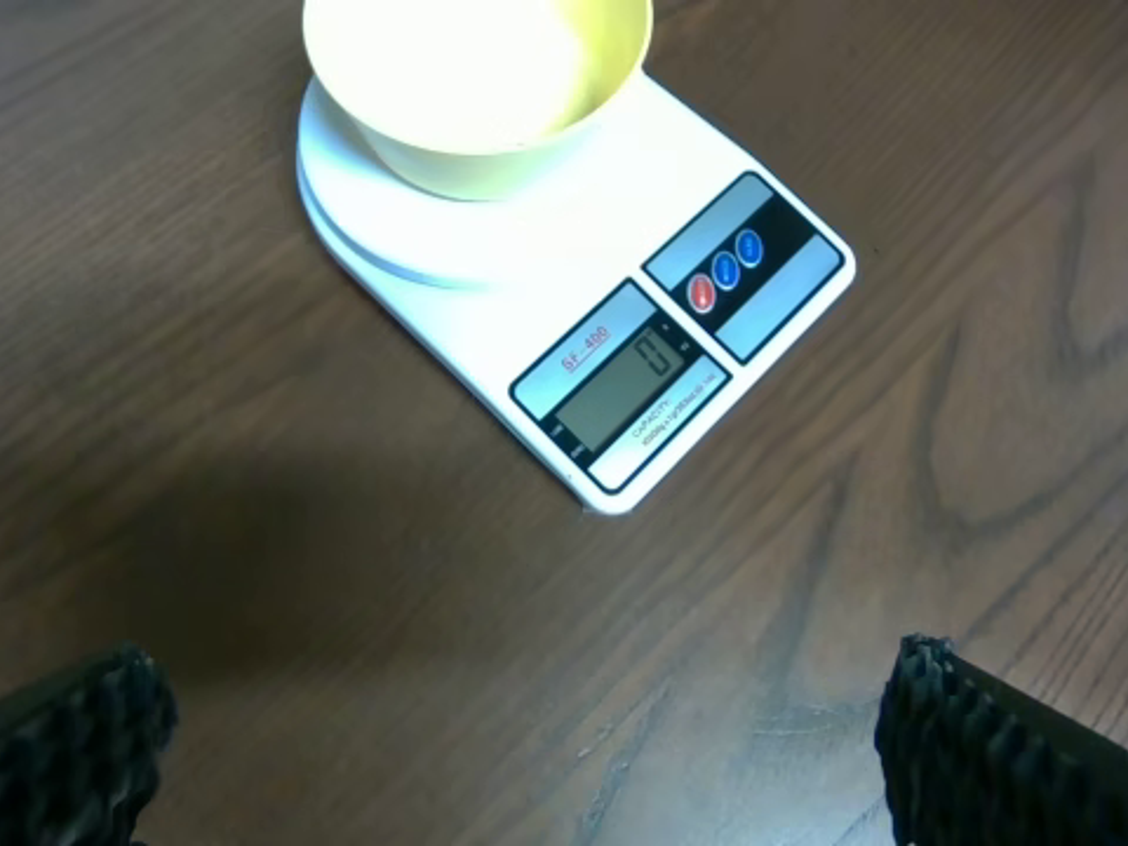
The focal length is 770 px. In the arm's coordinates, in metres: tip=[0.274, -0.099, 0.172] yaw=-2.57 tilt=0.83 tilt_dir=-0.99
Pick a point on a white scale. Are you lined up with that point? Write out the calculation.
White scale: at (680, 330)
Going straight down, the gripper lands at: (528, 713)
Error right in the picture ≈ 0.056 m
Error up in the picture ≈ 0.137 m
Picture right, in the arm's axes = (cos(yaw), sin(yaw)) = (cos(-2.57), sin(-2.57)) = (-0.841, -0.541)
Picture up, in the arm's axes = (-sin(yaw), cos(yaw)) = (0.541, -0.841)
Move = error right × picture right + error up × picture up = 0.056 × (-0.841, -0.541) + 0.137 × (0.541, -0.841) = (0.027, -0.146) m
Target = tip + move = (0.274, -0.099) + (0.027, -0.146) = (0.301, -0.245) m
Length of the move = √(0.027² + (-0.146)²) = 0.148 m
Lined up (within 0.02 m)? 0.148 ≥ 0.02, so no
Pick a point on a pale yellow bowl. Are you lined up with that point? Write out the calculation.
Pale yellow bowl: at (475, 83)
Going straight down, the gripper lands at: (528, 713)
Error right in the picture ≈ -0.024 m
Error up in the picture ≈ 0.226 m
Picture right, in the arm's axes = (cos(yaw), sin(yaw)) = (cos(-2.57), sin(-2.57)) = (-0.841, -0.541)
Picture up, in the arm's axes = (-sin(yaw), cos(yaw)) = (0.541, -0.841)
Move = error right × picture right + error up × picture up = -0.024 × (-0.841, -0.541) + 0.226 × (0.541, -0.841) = (0.142, -0.177) m
Target = tip + move = (0.274, -0.099) + (0.142, -0.177) = (0.416, -0.276) m
Length of the move = √(0.142² + (-0.177)²) = 0.227 m
Lined up (within 0.02 m)? 0.227 ≥ 0.02, so no
